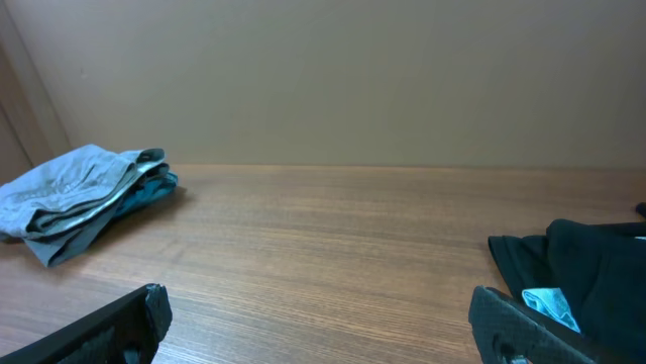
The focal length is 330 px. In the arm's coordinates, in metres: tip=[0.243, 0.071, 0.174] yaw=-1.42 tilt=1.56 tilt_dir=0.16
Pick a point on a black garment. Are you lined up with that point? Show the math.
Black garment: pixel (591, 268)
Where the gripper would land if it went straight down: below the picture
Error right in the picture ≈ 0.233 m
Error up in the picture ≈ 0.172 m
Picture right, in the arm's axes = (cos(yaw), sin(yaw)) = (cos(-1.42), sin(-1.42)) = (0.150, -0.989)
Picture up, in the arm's axes = (-sin(yaw), cos(yaw)) = (0.989, 0.150)
Move = error right * picture right + error up * picture up = 0.233 * (0.150, -0.989) + 0.172 * (0.989, 0.150) = (0.205, -0.205) m
Goal = tip + move = (0.243, 0.071) + (0.205, -0.205) = (0.448, -0.134) m
Length of the move = sqrt(0.205^2 + (-0.205)^2) = 0.290 m
Lined up (within 0.02 m)? 0.290 >= 0.02, so no
